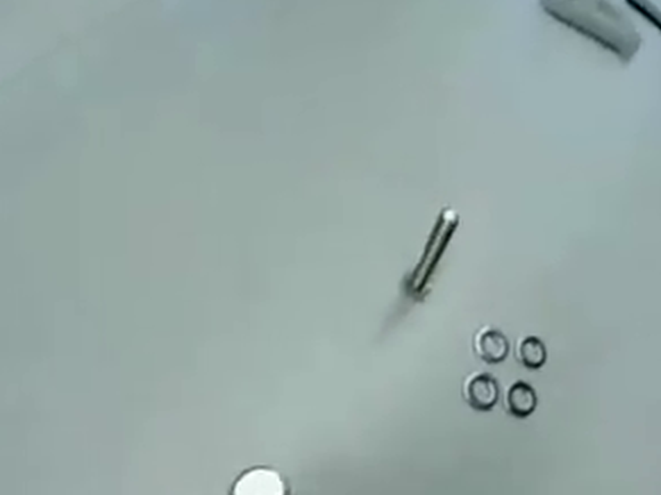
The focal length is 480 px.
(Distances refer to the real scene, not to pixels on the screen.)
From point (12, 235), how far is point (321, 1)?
14.07 inches

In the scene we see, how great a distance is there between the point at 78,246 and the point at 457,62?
34.1 cm

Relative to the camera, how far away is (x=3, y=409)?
191 mm

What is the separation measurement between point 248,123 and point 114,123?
0.313 ft

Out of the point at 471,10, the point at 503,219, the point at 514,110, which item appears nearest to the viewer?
the point at 503,219

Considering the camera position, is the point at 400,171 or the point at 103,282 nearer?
the point at 103,282

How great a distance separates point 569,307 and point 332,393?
157mm

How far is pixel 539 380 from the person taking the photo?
0.779 feet

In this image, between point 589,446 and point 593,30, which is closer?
point 589,446

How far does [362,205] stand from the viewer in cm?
28.7

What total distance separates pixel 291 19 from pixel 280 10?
2.1 centimetres

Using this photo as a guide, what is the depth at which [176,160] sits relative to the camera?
29.4cm

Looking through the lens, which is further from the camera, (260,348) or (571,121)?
(571,121)

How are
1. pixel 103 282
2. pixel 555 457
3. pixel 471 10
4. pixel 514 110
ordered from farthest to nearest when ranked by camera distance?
pixel 471 10 > pixel 514 110 > pixel 103 282 > pixel 555 457

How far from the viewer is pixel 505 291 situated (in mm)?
266

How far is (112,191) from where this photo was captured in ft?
0.903

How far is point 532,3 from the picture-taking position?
532 millimetres

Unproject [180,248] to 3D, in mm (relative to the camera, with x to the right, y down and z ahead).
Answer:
(-82, -1, 256)

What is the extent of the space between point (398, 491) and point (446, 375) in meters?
0.063

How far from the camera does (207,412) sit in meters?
0.207

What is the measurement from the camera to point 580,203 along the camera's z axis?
1.049ft

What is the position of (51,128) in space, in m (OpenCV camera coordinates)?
(-0.199, -0.098, 0.308)

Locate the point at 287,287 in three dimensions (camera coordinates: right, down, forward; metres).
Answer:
(-0.022, 0.021, 0.249)
